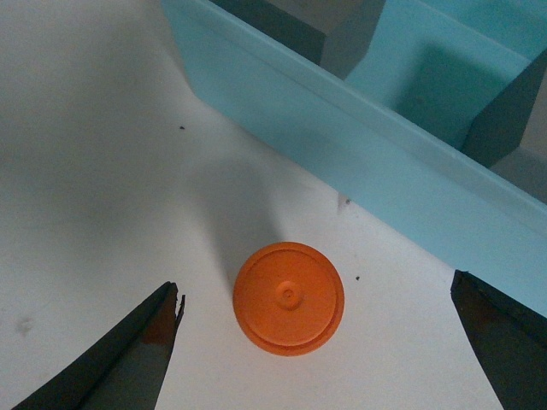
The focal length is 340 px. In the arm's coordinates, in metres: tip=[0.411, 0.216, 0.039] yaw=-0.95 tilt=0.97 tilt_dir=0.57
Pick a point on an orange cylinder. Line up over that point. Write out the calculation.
Orange cylinder: at (290, 297)
Going straight down, the gripper lands at: (285, 307)
Offset right in the image ≈ 0.002 m
Offset up in the image ≈ 0.004 m
Image right, in the arm's axes = (cos(yaw), sin(yaw)) = (cos(-0.95), sin(-0.95)) = (0.582, -0.813)
Image up, in the arm's axes = (-sin(yaw), cos(yaw)) = (0.813, 0.582)
Move = offset right · image right + offset up · image up = 0.002 · (0.582, -0.813) + 0.004 · (0.813, 0.582) = (0.004, 0.001) m
Target = tip + move = (0.411, 0.216) + (0.004, 0.001) = (0.415, 0.217) m
Length of the move = √(0.004² + 0.001²) = 0.004 m
Already lined up (within 0.02 m)? 0.004 < 0.02, so yes
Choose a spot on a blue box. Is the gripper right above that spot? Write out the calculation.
Blue box: at (367, 163)
Going straight down, the gripper lands at: (285, 307)
Offset right in the image ≈ 0.049 m
Offset up in the image ≈ 0.083 m
Image right, in the arm's axes = (cos(yaw), sin(yaw)) = (cos(-0.95), sin(-0.95)) = (0.582, -0.813)
Image up, in the arm's axes = (-sin(yaw), cos(yaw)) = (0.813, 0.582)
Move = offset right · image right + offset up · image up = 0.049 · (0.582, -0.813) + 0.083 · (0.813, 0.582) = (0.096, 0.008) m
Target = tip + move = (0.411, 0.216) + (0.096, 0.008) = (0.507, 0.224) m
Length of the move = √(0.096² + 0.008²) = 0.096 m
Lined up (within 0.02 m)? 0.096 ≥ 0.02, so no
